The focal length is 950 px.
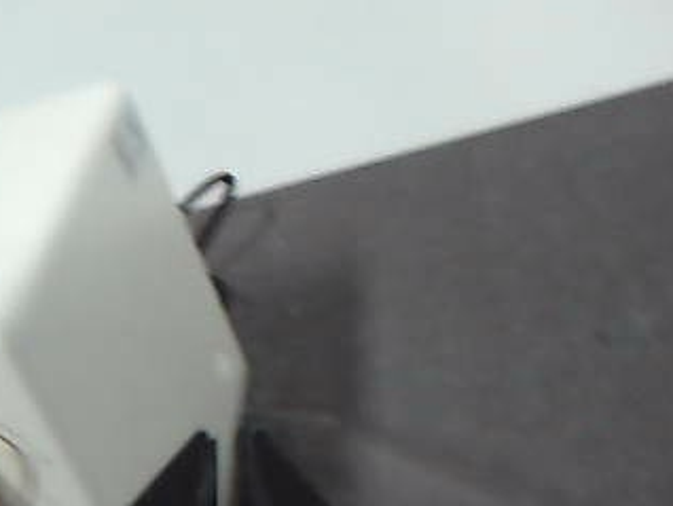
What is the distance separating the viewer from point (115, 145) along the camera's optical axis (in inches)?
16.10

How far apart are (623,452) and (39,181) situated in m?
0.29

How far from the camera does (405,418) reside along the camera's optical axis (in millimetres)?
510

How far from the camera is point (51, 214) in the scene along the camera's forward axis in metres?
0.34

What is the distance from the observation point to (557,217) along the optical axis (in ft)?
2.10

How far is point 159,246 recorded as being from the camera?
17.10 inches

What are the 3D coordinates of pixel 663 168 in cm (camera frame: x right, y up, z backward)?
(21.2, 5.6, -65.6)

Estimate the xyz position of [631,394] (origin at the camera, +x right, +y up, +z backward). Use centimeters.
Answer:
(14.1, -6.8, -48.3)

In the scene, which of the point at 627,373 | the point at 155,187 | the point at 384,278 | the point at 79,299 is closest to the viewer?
the point at 79,299

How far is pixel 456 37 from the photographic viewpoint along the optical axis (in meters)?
0.74

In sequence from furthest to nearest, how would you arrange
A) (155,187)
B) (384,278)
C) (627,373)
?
(384,278)
(627,373)
(155,187)

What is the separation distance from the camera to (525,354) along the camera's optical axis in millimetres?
529

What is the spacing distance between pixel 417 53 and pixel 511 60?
0.231 ft

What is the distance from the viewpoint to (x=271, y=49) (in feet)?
2.43

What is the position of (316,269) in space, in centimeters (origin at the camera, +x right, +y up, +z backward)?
(-1.4, -1.2, -66.5)

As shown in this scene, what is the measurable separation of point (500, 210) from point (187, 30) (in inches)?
10.82

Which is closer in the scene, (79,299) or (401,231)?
(79,299)

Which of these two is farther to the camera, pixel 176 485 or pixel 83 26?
pixel 83 26

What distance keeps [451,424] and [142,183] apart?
0.20 metres

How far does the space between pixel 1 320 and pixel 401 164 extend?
522 millimetres

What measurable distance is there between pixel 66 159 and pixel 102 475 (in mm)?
132

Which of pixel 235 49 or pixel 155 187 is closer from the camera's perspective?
pixel 155 187

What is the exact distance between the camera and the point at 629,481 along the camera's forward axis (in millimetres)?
437
